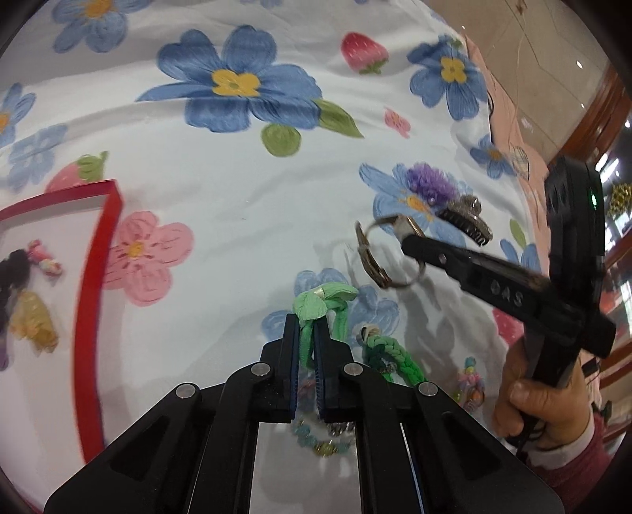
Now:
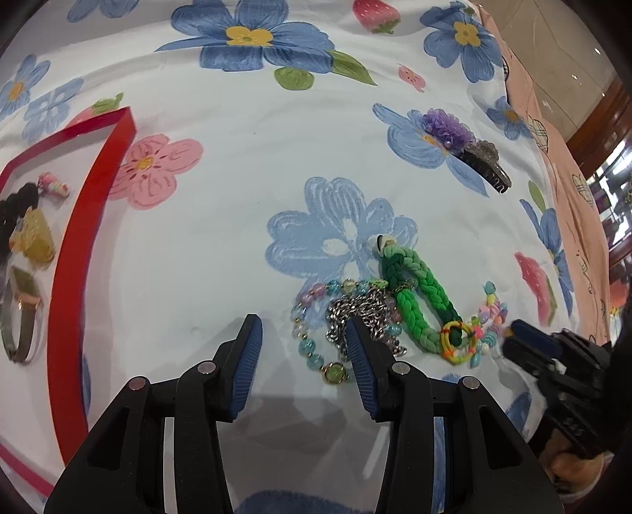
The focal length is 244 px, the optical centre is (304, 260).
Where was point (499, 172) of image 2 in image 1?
[481, 226]
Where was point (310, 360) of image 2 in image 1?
[306, 441]
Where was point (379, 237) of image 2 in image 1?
[363, 329]
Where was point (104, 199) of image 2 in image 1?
[99, 287]
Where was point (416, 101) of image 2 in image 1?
[401, 150]
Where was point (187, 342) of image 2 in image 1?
hidden
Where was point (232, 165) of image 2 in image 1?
[224, 258]
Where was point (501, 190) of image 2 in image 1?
[482, 243]
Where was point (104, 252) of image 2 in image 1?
[111, 348]
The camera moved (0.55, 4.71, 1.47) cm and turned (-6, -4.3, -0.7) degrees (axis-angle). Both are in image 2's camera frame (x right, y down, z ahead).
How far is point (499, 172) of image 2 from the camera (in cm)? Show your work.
Same point in image 1: (481, 226)
Lens distortion: too large to triangulate
Depth ~ 23.7 cm
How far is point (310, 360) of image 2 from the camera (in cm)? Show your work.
Same point in image 1: (306, 441)
Lens distortion: too large to triangulate
Depth ~ 11.6 cm
